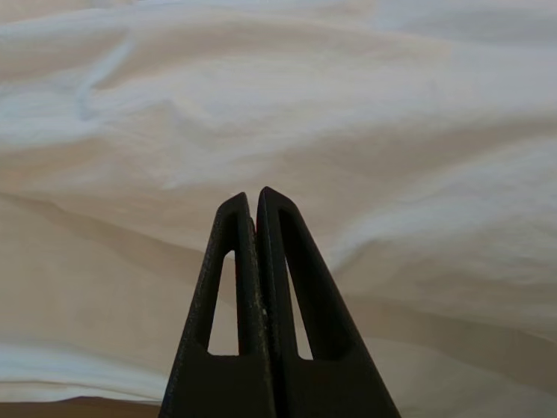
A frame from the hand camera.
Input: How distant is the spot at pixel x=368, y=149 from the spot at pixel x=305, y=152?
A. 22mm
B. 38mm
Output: B
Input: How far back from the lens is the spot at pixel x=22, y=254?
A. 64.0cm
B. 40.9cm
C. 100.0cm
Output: B
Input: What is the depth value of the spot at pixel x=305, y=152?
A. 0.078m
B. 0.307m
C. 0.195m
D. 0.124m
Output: B
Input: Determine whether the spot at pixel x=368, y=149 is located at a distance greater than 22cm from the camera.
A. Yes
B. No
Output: A
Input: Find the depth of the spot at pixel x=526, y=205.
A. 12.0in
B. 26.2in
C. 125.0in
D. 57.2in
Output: A
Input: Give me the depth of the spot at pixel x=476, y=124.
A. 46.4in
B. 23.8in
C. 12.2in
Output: C
